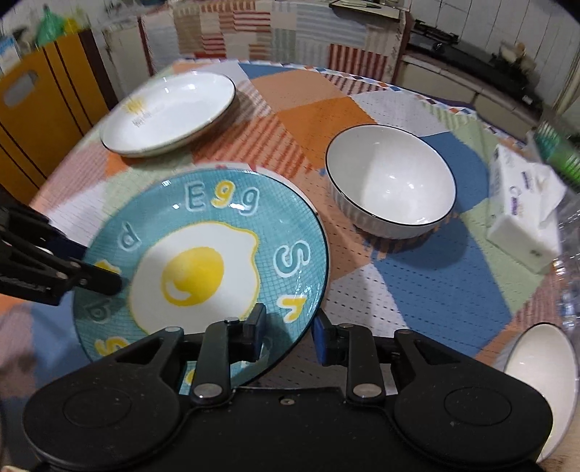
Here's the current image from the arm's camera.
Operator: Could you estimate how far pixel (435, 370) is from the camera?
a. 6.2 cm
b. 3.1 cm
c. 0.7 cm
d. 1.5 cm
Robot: a
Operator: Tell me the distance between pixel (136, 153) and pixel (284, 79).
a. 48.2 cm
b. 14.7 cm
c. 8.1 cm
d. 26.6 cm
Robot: d
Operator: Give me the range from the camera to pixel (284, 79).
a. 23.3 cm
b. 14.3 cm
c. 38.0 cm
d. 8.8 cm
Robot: c
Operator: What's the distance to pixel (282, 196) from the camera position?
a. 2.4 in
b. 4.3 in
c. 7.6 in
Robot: c
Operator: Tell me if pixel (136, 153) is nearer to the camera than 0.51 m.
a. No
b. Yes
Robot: b
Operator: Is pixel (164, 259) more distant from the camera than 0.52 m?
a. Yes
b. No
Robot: b
